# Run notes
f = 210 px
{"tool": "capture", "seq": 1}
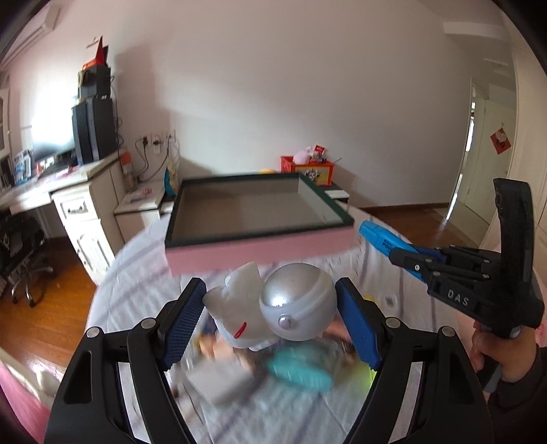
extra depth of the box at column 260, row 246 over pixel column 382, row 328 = 22.1 centimeters
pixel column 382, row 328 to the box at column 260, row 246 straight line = 22.8 centimeters
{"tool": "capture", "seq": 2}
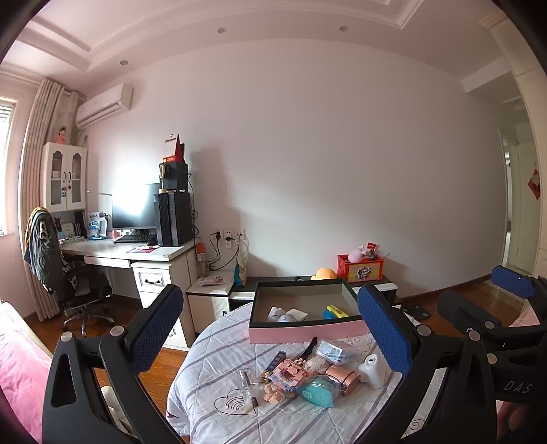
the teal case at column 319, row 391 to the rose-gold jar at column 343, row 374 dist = 5.4 centimeters
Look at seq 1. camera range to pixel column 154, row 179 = 129.1 centimeters
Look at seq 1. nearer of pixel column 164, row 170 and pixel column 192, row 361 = Pixel column 192, row 361
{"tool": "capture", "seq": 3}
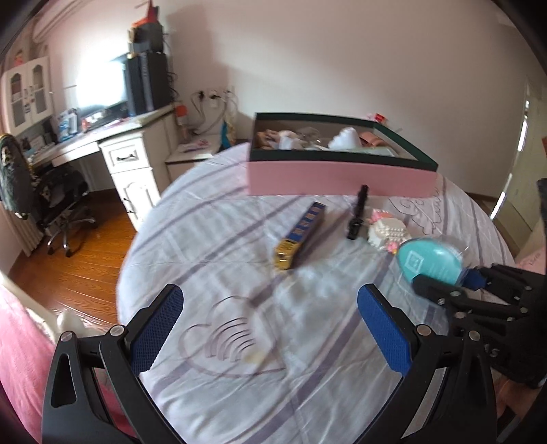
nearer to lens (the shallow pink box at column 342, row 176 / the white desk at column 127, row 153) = The shallow pink box
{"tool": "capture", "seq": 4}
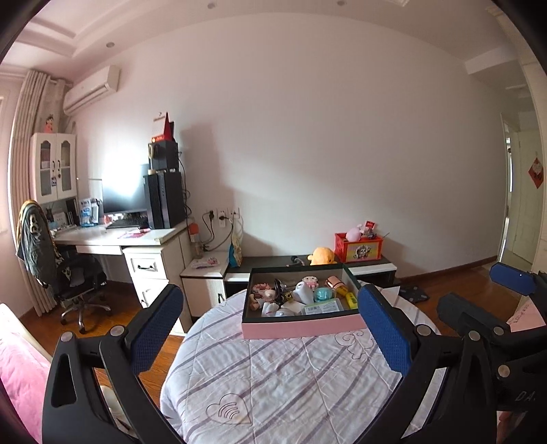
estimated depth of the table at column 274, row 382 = 27.9 centimeters
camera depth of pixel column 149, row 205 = 121.4 centimeters
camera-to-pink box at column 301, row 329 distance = 38.7 centimeters
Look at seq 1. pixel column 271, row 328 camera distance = 10.7 centimeters
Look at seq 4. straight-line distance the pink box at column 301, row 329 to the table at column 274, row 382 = 13.2 centimeters
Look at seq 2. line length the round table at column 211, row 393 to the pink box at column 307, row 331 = 24.4 centimeters
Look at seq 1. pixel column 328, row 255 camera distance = 32.8 centimeters
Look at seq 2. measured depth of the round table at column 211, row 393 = 26.6 centimeters
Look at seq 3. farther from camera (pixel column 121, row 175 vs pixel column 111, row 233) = Pixel column 111, row 233
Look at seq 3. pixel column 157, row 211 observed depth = 23.6 centimeters
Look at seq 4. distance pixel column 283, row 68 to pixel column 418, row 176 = 148.3 centimeters
